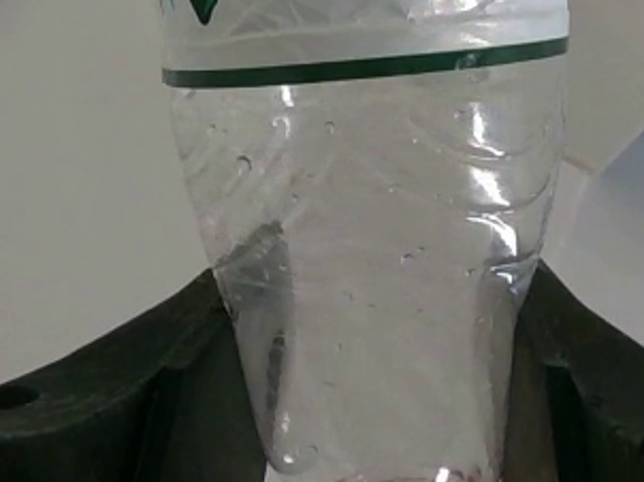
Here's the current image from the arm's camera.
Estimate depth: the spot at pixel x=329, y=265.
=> It's about 9.7 cm away.
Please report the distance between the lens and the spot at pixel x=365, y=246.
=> The depth is 9.5 cm.
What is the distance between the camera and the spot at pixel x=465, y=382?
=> I'd say 10.4 cm.
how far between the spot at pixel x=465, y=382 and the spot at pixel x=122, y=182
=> Best guess: 61.0 cm.
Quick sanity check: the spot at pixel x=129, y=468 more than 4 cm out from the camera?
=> Yep
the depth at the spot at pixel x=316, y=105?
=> Around 8.8 cm.
